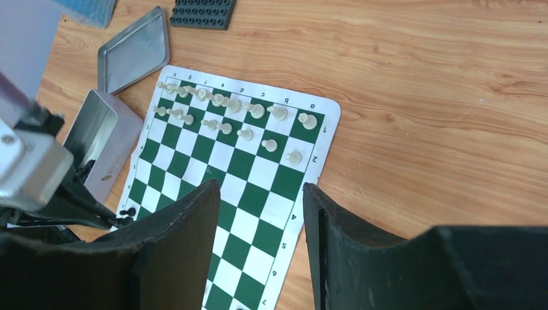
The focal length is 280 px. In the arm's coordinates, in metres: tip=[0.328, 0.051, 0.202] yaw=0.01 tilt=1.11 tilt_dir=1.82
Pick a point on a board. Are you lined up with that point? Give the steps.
Board: at (185, 154)
Where the gripper would land if lowered straight down: (339, 196)
Gap right in the image ~ -0.237 m
Gap up in the image ~ 0.067 m
Image right, in the arm's axes = (cos(yaw), sin(yaw)) = (cos(0.01), sin(0.01)) = (1.000, 0.010)
Image up, in the arm's axes = (-sin(yaw), cos(yaw)) = (-0.010, 1.000)
Move = gap right * image right + gap up * image up = -0.237 * (1.000, 0.010) + 0.067 * (-0.010, 1.000) = (-0.238, 0.065) m
Target = tip + move = (0.328, 0.051) + (-0.238, 0.065) = (0.090, 0.116) m
Length of the move = sqrt((-0.238)**2 + 0.065**2) = 0.247 m
Lined up (within 0.02 m)? 0.247 >= 0.02, so no
